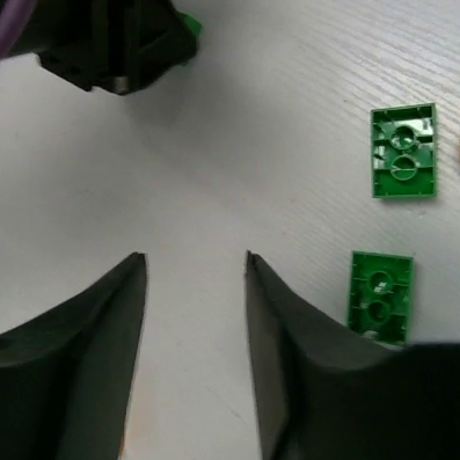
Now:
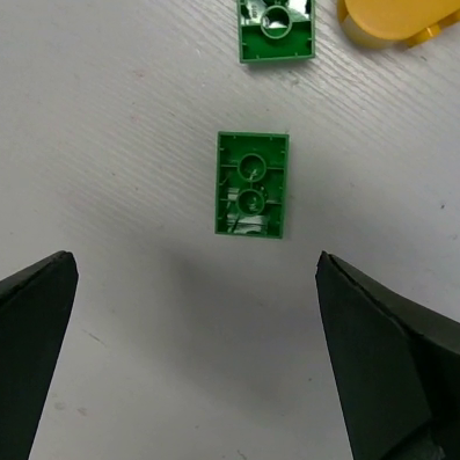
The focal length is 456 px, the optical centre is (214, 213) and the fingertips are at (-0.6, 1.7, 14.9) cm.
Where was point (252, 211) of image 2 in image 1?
[379, 319]
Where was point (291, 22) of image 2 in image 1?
[416, 167]
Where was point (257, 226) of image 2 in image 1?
[383, 333]
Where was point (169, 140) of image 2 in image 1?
[312, 253]
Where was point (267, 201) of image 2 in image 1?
[392, 312]
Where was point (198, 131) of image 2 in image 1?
[337, 248]
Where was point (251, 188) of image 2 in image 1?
[379, 299]
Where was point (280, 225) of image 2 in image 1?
[405, 332]
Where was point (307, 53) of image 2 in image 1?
[430, 193]
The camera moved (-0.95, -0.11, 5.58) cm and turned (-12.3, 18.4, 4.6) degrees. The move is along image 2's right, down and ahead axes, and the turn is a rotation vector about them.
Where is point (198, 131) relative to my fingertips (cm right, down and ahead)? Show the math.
Same point in image 1: (337, 248)
Lens distortion: small
Without the rotation = (337, 248) rotated by (12.3, -18.4, -4.6) degrees = (186, 145)
Shift in y = 145 - 131 = 14 px
Pixels from centre = 145 - 213 = -68 px
Depth = (focal length × move down - pixels from centre × move ahead) / shift = (456 × (-0.11) - (-68) × 5.58) / 14 = (-50.16 - (-379.44)) / 14 = 329.28 / 14 = 23.5 cm
Right of the camera = (x - centre x) × depth / focal length = (198 - 214) × 23.5 / 456 = -0.8 cm
Down from the camera = (y - centre y) × depth / focal length = (131 - 213) × 23.5 / 456 = -4.2 cm
From the fingertips = (right, down, depth) - fingertips = (-0.8, -4.2, 23.5) - (-0.6, 1.7, 14.9) = (-0.2, -5.9, 8.6) cm
Is that point where the fingertips would close? no
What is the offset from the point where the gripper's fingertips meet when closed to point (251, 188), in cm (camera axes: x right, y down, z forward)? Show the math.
Same point in image 1: (379, 299)
Lens distortion: small
Without the rotation = (379, 299) rotated by (12.3, -18.4, -4.6) degrees = (226, 190)
Shift in x = 226 - 251 = -25 px
Pixels from centre = 226 - 214 = 12 px
Depth = (focal length × move right - pixels from centre × move ahead) / shift = (456 × (-0.95) - 12 × 5.58) / (-25) = (-433.2 - 66.96) / (-25) = -500.16 / (-25) = 20.0 cm
Right of the camera = (x - centre x) × depth / focal length = (251 - 214) × 20.0 / 456 = 1.6 cm
Down from the camera = (y - centre y) × depth / focal length = (188 - 213) × 20.0 / 456 = -1.1 cm
From the fingertips = (right, down, depth) - fingertips = (1.6, -1.1, 20.0) - (-0.6, 1.7, 14.9) = (2.2, -2.8, 5.1) cm
Is that point where the fingertips would close? no
